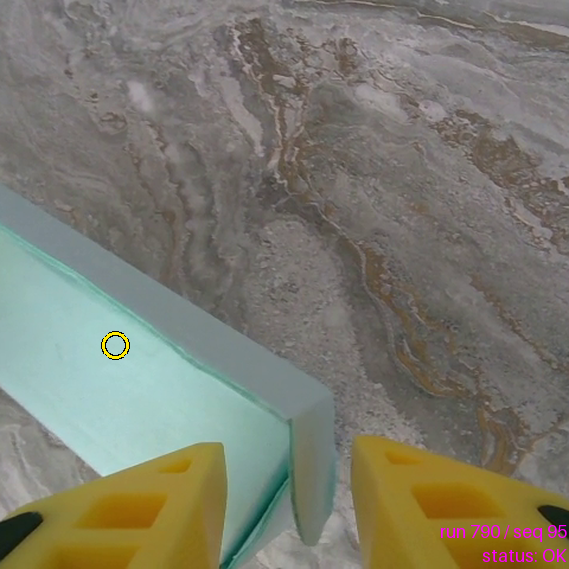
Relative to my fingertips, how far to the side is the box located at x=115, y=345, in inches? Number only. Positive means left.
1.9
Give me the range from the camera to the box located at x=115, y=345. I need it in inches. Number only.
5.3
